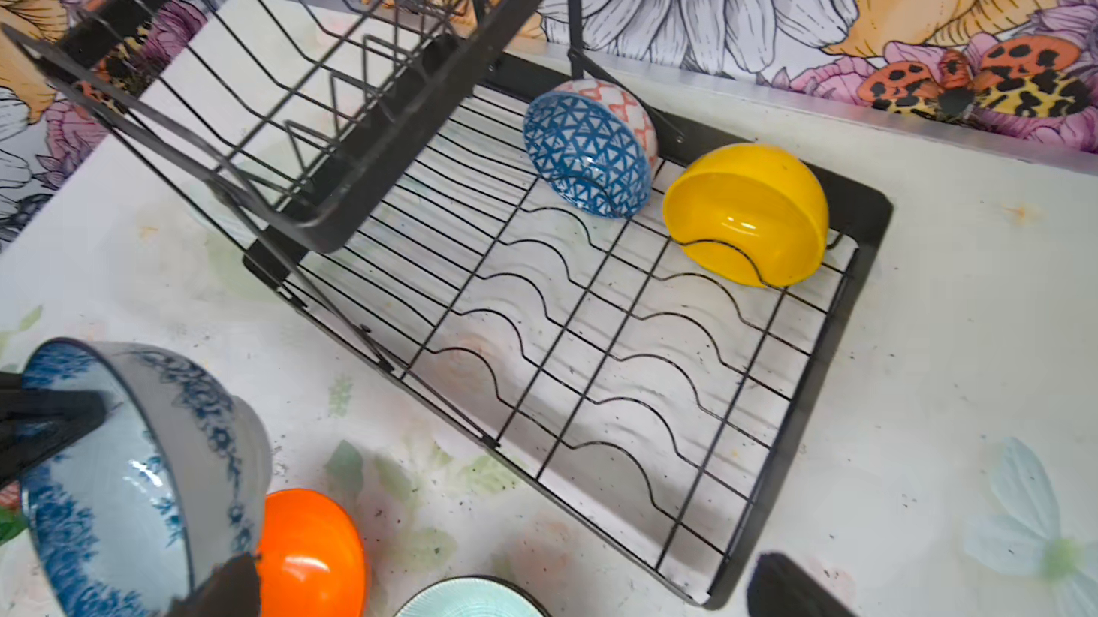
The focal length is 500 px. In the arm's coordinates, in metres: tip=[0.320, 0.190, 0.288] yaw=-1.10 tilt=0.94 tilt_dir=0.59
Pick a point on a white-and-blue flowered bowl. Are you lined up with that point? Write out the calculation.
White-and-blue flowered bowl: at (147, 501)
Going straight down, the gripper lands at: (568, 572)
Offset right in the picture ≈ -0.181 m
Offset up in the picture ≈ 0.030 m
Picture right, in the arm's axes = (cos(yaw), sin(yaw)) = (cos(-1.10), sin(-1.10)) = (0.454, -0.891)
Picture up, in the arm's axes = (-sin(yaw), cos(yaw)) = (0.891, 0.454)
Move = offset right × picture right + offset up × picture up = -0.181 × (0.454, -0.891) + 0.030 × (0.891, 0.454) = (-0.055, 0.175) m
Target = tip + move = (0.320, 0.190) + (-0.055, 0.175) = (0.265, 0.365) m
Length of the move = √((-0.055)² + 0.175²) = 0.183 m
Lined up (within 0.02 m)? 0.183 ≥ 0.02, so no
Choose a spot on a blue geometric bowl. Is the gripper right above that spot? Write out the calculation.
Blue geometric bowl: at (583, 148)
Going straight down, the gripper lands at: (568, 572)
Offset right in the picture ≈ 0.032 m
Offset up in the picture ≈ 0.273 m
Picture right, in the arm's axes = (cos(yaw), sin(yaw)) = (cos(-1.10), sin(-1.10)) = (0.454, -0.891)
Picture up, in the arm's axes = (-sin(yaw), cos(yaw)) = (0.891, 0.454)
Move = offset right × picture right + offset up × picture up = 0.032 × (0.454, -0.891) + 0.273 × (0.891, 0.454) = (0.258, 0.095) m
Target = tip + move = (0.320, 0.190) + (0.258, 0.095) = (0.578, 0.285) m
Length of the move = √(0.258² + 0.095²) = 0.275 m
Lined up (within 0.02 m)? 0.275 ≥ 0.02, so no
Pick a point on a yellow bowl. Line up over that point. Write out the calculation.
Yellow bowl: at (748, 198)
Going straight down, the gripper lands at: (568, 572)
Offset right in the picture ≈ 0.143 m
Offset up in the picture ≈ 0.217 m
Picture right, in the arm's axes = (cos(yaw), sin(yaw)) = (cos(-1.10), sin(-1.10)) = (0.454, -0.891)
Picture up, in the arm's axes = (-sin(yaw), cos(yaw)) = (0.891, 0.454)
Move = offset right × picture right + offset up × picture up = 0.143 × (0.454, -0.891) + 0.217 × (0.891, 0.454) = (0.258, -0.029) m
Target = tip + move = (0.320, 0.190) + (0.258, -0.029) = (0.578, 0.161) m
Length of the move = √(0.258² + (-0.029)²) = 0.260 m
Already lined up (within 0.02 m)? 0.260 ≥ 0.02, so no
